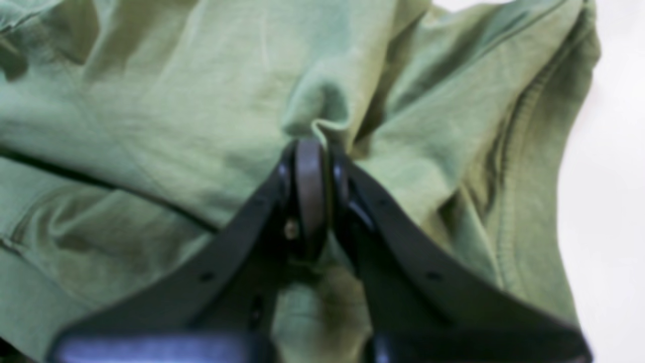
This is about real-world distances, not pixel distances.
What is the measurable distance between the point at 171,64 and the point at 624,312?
24.2 cm

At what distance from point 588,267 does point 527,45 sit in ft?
0.35

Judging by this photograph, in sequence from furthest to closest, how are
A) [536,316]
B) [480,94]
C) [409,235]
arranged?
[480,94] > [409,235] > [536,316]

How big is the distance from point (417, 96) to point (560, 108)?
0.226 ft

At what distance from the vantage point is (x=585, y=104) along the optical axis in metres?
0.14

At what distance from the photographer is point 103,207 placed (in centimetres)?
11.5

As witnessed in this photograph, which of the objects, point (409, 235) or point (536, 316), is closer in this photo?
point (536, 316)

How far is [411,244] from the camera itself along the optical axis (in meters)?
0.07

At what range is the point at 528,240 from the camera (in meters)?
0.12

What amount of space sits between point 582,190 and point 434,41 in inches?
4.00

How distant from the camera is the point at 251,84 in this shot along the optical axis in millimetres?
130

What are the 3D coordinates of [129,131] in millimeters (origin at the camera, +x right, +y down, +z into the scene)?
(-87, -23, 123)

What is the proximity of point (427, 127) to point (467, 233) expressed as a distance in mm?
49

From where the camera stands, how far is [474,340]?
38mm

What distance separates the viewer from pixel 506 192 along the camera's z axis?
0.12m

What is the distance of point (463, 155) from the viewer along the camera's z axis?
11.6 centimetres

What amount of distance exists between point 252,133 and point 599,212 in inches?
6.66

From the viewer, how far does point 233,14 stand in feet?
0.45

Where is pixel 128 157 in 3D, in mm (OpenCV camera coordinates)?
(-84, -11, 119)

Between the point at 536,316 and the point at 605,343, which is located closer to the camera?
the point at 536,316

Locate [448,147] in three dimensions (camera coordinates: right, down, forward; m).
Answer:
(0.053, -0.014, 0.118)

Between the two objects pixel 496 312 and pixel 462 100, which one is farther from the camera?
pixel 462 100

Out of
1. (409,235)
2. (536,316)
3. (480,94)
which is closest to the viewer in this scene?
(536,316)
